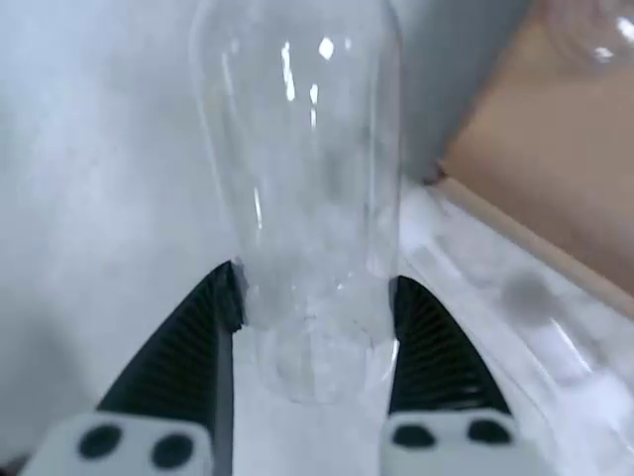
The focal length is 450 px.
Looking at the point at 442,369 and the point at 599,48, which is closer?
the point at 442,369

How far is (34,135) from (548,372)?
23.6 cm

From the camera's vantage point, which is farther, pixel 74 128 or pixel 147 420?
pixel 74 128

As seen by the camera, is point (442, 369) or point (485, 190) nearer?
point (442, 369)

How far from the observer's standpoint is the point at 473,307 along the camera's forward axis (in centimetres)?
17.8

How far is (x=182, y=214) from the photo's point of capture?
19.0 cm

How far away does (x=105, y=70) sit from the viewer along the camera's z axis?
188 millimetres

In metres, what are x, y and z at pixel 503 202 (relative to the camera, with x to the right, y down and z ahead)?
(0.066, -0.013, 0.167)

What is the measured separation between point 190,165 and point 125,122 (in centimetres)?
3.3

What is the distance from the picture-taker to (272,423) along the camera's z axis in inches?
7.57

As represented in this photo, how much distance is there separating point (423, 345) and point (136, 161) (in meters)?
0.146

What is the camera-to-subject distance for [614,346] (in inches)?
6.75

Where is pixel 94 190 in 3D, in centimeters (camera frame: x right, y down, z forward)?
(-10.0, -2.0, 19.4)

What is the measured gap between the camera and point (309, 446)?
0.191m

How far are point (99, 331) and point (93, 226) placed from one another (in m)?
0.047

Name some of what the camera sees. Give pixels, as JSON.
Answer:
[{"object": "clear bottle", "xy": [298, 149]}]

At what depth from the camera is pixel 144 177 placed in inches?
7.49

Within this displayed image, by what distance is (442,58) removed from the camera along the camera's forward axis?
0.561ft
